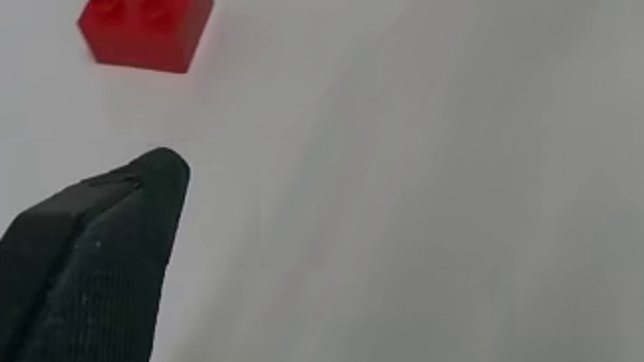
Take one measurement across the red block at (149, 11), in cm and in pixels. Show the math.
Real span: about 3.7 cm
Edge pixels: (86, 3), (208, 19)
Span in pixels = sqrt((208 - 86)^2 + (19 - 3)^2) = 123 px
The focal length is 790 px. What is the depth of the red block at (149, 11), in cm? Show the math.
Distance from the camera = focal length * real span / span in pixels = 790 * 3.7 / 123 = 23.8 cm
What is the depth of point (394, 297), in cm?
20.6
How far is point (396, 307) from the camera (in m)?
0.204
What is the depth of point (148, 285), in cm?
9.0
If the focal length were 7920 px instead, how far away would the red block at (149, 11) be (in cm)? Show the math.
Distance from the camera = focal length * real span / span in pixels = 7920 * 3.7 / 123 = 238.2 cm
